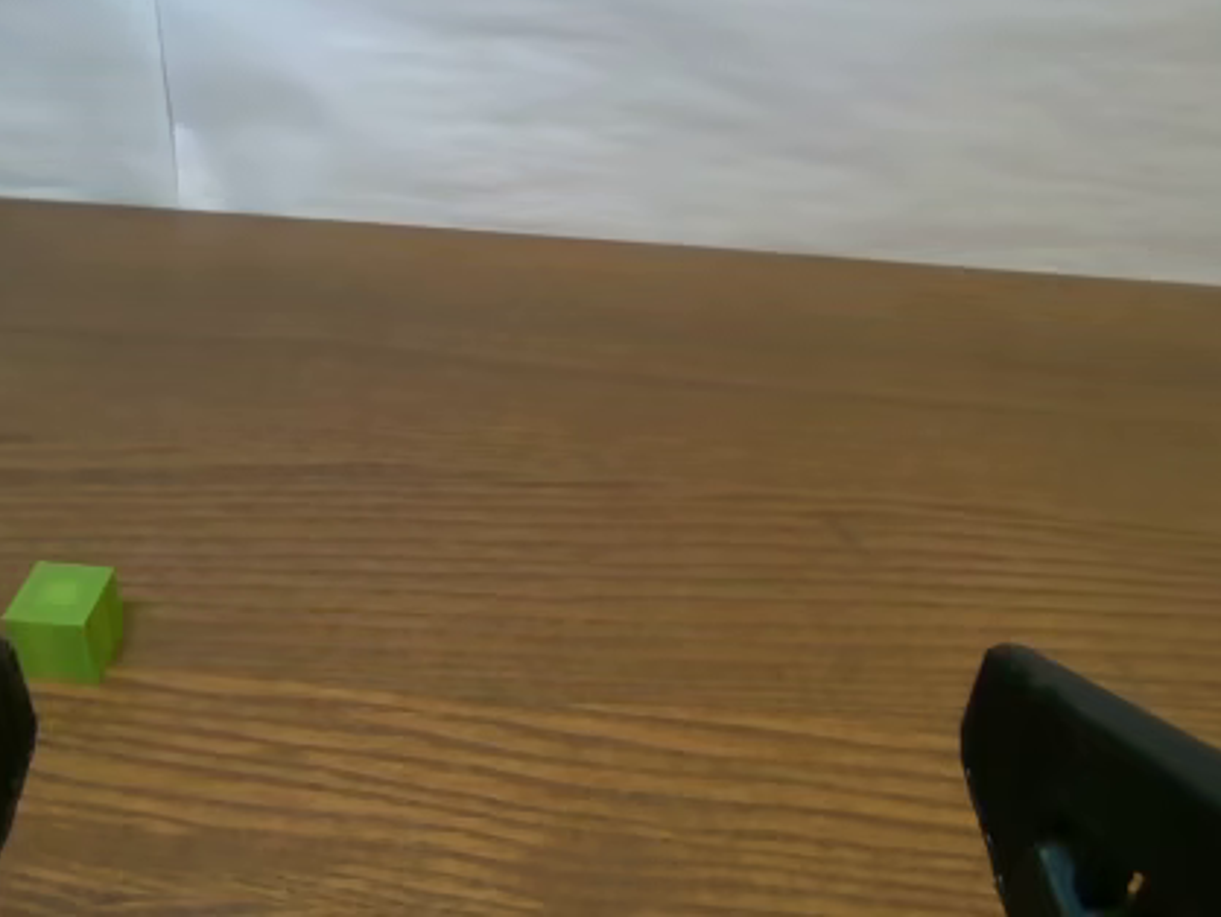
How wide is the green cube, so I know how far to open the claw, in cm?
3.6
